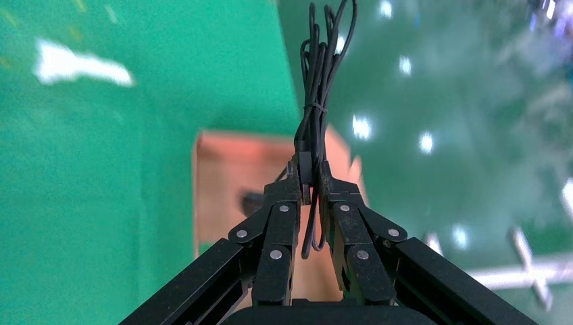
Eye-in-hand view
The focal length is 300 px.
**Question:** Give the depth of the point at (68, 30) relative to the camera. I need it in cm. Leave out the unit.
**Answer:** 38

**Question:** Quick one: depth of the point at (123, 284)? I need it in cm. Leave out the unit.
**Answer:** 30

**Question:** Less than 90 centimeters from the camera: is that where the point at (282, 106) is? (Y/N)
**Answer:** Y

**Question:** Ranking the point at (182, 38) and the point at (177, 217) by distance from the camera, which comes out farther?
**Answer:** point at (182, 38)

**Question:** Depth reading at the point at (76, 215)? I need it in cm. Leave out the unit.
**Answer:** 31

